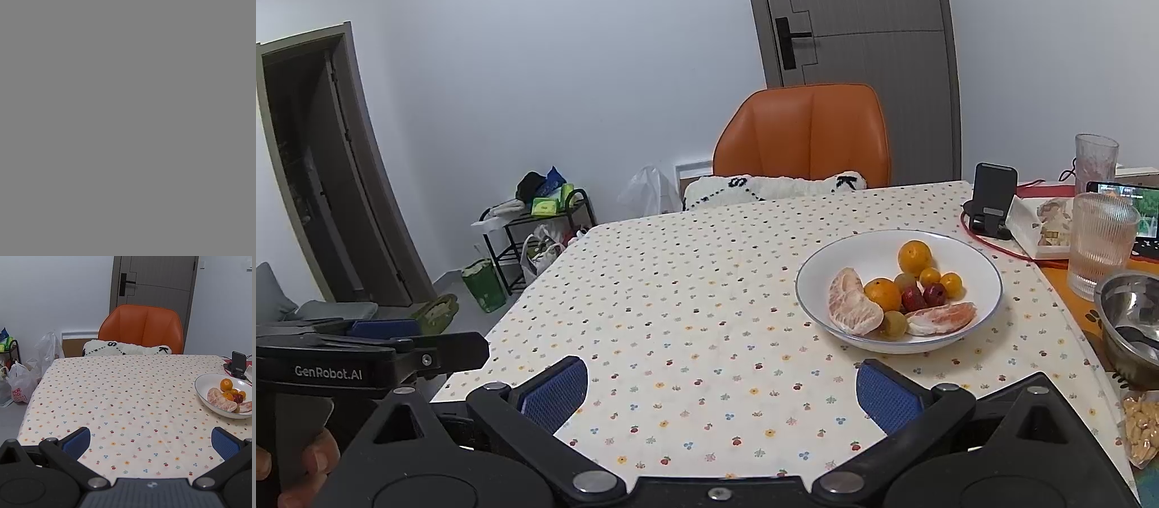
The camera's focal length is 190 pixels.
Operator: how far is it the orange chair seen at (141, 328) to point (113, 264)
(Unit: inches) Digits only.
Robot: 39
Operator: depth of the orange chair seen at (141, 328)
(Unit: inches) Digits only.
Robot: 40
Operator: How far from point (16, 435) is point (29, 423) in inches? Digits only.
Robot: 46
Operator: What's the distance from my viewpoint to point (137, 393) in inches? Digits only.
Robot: 19
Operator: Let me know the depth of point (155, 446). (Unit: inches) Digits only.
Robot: 13
